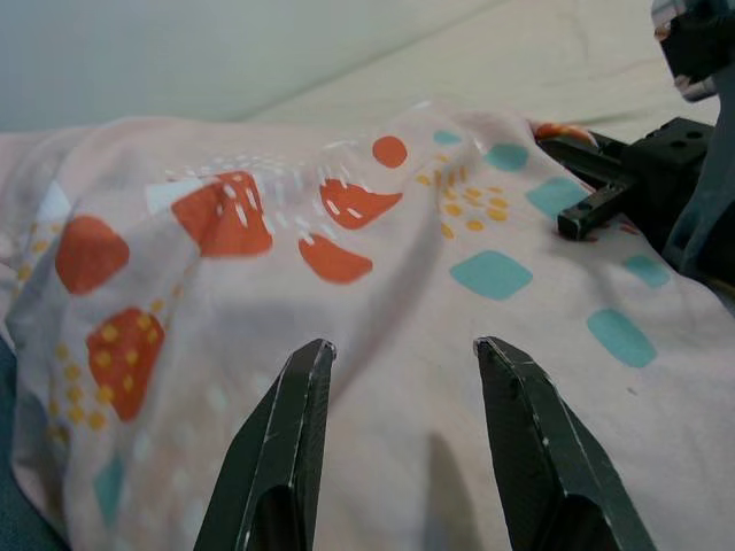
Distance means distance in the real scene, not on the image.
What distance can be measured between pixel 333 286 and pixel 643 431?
0.330ft

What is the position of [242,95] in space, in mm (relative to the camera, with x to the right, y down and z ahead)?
(-243, -346, 896)

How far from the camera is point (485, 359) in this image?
10.9cm

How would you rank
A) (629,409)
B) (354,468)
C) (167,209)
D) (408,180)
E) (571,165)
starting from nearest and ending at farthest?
1. (354,468)
2. (629,409)
3. (167,209)
4. (408,180)
5. (571,165)

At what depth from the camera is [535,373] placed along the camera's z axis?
8.8 centimetres

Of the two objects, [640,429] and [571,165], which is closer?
[640,429]

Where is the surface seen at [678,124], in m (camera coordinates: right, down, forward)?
(0.147, -0.073, 0.222)

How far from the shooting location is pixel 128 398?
143mm

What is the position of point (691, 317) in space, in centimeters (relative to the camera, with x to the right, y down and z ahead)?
(11.8, 1.5, 17.2)

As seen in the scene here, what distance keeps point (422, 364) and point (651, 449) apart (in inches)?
2.67

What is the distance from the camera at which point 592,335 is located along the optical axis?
0.532 feet

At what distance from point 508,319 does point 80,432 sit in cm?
14.4

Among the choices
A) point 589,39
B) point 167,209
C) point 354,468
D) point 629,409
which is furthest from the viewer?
point 589,39

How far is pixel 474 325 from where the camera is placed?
162mm

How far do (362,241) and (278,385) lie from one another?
0.305 feet

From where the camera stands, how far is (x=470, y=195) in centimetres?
21.9

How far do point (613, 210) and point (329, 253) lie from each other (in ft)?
0.464

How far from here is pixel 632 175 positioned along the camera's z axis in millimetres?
223

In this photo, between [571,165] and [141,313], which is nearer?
[141,313]

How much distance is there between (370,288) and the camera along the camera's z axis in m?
0.152

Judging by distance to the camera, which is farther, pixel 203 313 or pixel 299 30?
pixel 299 30

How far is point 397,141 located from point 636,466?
16.4cm

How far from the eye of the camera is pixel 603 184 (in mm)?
232
